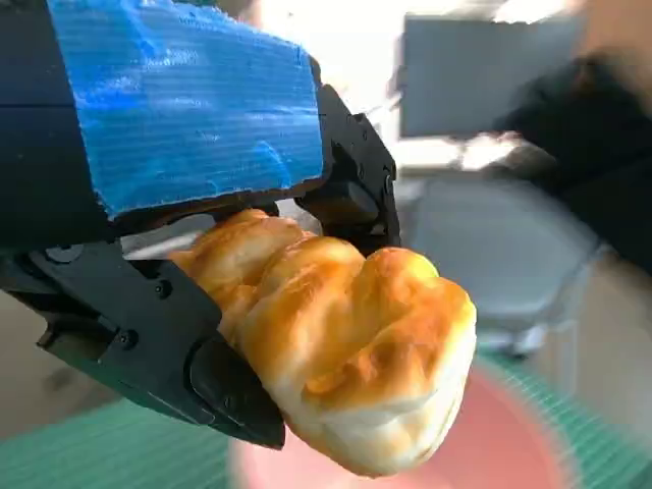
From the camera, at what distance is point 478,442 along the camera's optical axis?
0.279m

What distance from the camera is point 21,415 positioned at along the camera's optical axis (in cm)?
119.4

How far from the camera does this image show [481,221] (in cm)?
103.0

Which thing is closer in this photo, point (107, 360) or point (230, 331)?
point (107, 360)

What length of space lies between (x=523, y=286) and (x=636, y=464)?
2.557 ft

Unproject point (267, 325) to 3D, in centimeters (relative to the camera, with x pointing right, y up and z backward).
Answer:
(-1.4, -2.0, -10.0)

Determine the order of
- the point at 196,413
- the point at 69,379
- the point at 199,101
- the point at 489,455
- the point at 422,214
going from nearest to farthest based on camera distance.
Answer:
the point at 199,101 → the point at 196,413 → the point at 489,455 → the point at 422,214 → the point at 69,379

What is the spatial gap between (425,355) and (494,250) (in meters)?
1.046

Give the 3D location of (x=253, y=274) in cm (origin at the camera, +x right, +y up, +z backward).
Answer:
(-2.1, -0.8, -11.8)

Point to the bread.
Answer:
(357, 357)

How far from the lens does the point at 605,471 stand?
1.106 feet

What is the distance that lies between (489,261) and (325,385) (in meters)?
1.062

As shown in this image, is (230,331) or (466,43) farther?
(466,43)

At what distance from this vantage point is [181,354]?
83 mm

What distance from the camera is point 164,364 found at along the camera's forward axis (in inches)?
3.12

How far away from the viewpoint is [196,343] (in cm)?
8.5

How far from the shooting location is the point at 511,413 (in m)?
0.262

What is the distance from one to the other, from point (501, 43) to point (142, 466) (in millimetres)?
1302
